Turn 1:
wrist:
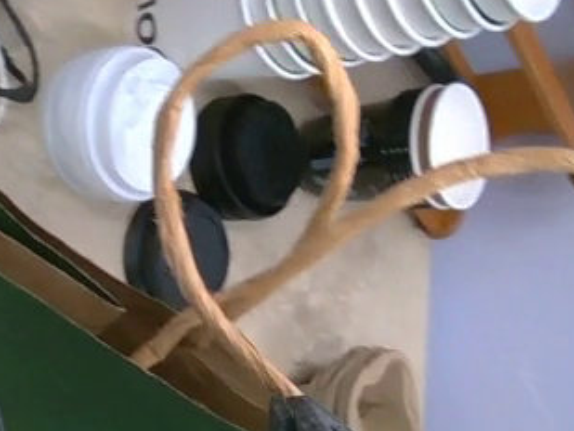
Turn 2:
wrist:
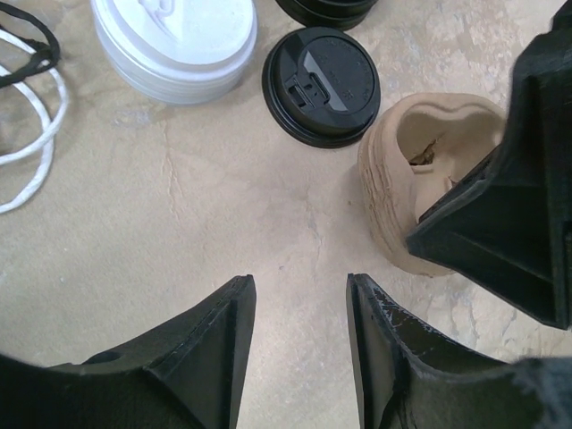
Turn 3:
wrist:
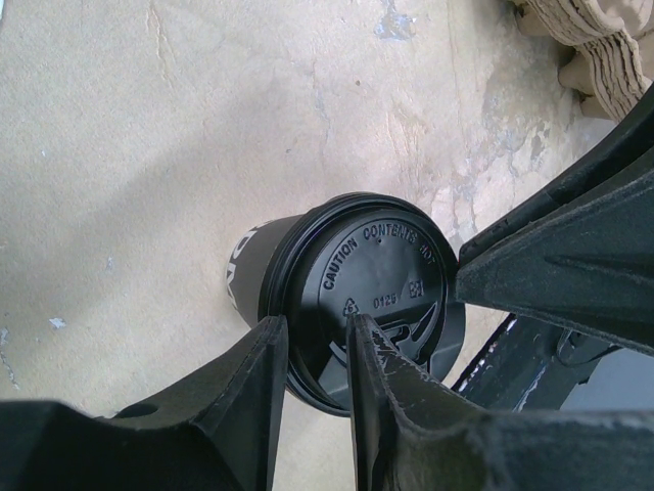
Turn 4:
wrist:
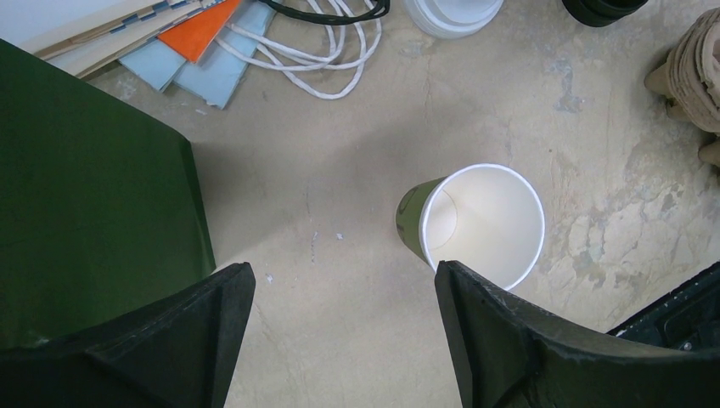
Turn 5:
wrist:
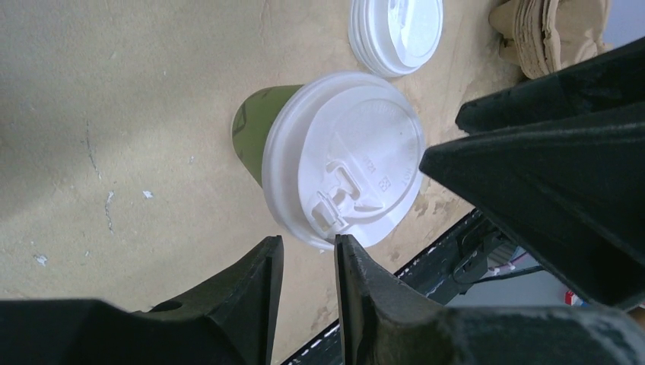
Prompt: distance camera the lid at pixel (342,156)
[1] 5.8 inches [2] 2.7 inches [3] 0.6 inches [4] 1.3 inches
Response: [1]

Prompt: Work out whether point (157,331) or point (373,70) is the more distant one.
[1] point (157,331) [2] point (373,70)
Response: [2]

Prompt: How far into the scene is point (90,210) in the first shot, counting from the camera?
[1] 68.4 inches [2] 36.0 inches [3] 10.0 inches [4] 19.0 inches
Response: [4]

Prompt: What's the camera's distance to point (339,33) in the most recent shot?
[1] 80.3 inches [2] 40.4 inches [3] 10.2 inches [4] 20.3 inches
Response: [3]

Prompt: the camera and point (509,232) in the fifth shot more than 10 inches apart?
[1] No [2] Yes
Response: [1]

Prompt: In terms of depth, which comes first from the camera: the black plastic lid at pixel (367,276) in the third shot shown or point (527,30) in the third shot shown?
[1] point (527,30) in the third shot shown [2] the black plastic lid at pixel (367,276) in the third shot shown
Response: [2]

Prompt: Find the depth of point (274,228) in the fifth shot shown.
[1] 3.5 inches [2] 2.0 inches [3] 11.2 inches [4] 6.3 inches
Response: [3]

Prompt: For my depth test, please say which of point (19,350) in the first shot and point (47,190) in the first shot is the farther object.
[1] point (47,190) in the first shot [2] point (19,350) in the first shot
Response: [1]

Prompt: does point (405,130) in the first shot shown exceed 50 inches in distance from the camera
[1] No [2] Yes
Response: [1]

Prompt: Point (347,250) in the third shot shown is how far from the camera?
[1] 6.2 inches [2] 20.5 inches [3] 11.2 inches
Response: [1]

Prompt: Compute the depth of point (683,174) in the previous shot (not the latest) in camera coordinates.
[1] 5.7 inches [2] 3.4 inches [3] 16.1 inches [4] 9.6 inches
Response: [3]

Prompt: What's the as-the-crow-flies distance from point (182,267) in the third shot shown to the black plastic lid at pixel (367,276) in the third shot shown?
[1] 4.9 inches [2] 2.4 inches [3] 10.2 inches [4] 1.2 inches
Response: [1]

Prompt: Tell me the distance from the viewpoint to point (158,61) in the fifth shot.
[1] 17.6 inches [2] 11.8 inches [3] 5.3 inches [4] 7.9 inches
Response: [4]

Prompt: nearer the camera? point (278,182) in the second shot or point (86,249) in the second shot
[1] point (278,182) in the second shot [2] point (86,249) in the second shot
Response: [2]

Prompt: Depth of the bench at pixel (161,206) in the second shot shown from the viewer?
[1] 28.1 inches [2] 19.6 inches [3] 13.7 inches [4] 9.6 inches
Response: [4]

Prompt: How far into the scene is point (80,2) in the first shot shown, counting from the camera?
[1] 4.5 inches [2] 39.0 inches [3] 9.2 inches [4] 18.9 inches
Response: [4]

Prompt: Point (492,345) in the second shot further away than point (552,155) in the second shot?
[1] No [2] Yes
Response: [2]

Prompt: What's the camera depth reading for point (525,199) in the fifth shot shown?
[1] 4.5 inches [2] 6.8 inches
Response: [1]

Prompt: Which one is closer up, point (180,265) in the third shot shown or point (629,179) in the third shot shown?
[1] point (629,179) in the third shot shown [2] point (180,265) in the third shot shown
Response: [1]

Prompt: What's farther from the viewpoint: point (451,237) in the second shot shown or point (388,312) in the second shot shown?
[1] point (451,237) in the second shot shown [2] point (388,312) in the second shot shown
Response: [1]

